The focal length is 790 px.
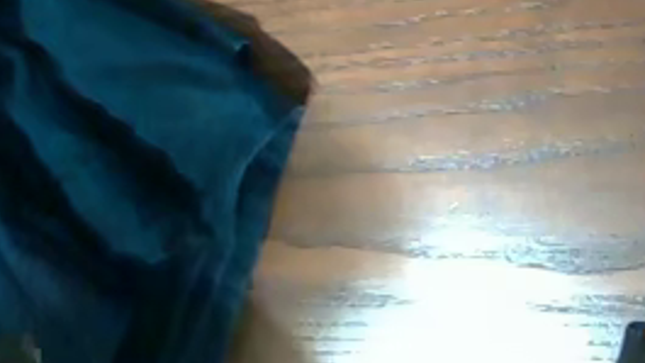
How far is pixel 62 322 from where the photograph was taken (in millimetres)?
298

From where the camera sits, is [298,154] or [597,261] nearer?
[597,261]

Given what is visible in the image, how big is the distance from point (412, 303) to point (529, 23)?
0.102 m

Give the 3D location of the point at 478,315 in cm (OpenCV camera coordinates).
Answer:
(5.2, 4.4, 26.7)

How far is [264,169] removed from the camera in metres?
0.281

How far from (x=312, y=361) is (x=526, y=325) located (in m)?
0.080

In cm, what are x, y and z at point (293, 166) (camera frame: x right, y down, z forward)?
(-1.0, -0.6, 28.1)

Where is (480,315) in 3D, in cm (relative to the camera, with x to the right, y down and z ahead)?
(5.3, 4.4, 26.7)

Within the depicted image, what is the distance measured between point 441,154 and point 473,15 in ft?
0.152

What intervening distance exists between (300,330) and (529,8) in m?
0.141

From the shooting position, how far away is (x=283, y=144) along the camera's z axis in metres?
0.278

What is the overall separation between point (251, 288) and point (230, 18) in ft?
0.329

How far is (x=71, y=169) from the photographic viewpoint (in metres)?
0.295

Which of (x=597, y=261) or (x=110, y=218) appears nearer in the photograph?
(x=597, y=261)

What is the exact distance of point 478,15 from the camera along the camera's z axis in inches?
9.61

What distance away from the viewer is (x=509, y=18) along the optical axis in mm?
241

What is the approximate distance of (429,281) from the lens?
0.271m

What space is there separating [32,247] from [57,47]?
0.075m

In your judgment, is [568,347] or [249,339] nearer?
[568,347]

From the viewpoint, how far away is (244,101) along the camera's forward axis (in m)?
0.272

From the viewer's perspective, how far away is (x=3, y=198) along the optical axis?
0.292 meters
